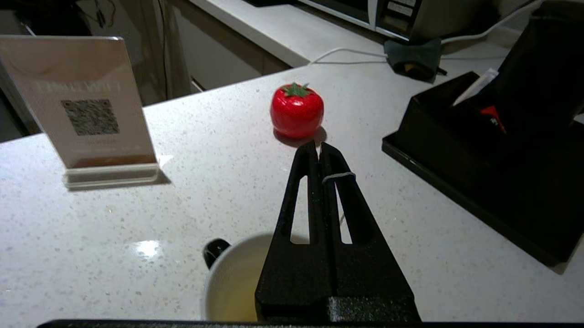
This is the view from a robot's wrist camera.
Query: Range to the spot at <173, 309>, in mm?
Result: Roughly 251mm.
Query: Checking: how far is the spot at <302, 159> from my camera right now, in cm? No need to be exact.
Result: Roughly 12cm.
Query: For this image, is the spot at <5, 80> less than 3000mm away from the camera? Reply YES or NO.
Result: YES.
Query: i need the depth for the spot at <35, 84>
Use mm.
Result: Roughly 271mm.
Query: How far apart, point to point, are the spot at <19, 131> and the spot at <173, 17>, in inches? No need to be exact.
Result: Roughly 36in.
